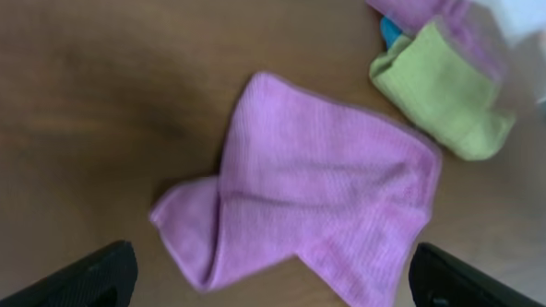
| distance camera to the spot at pixel (25, 4) | 228 millimetres |
| which farther the spot at pixel (452, 237) vs the spot at pixel (354, 280) | the spot at pixel (452, 237) |
| depth reading for the spot at pixel (416, 205) | 371 millimetres |
| which nearer the spot at pixel (372, 254) vs the spot at pixel (166, 73) | the spot at pixel (166, 73) |
| the spot at pixel (511, 118) camera depth | 484 millimetres |
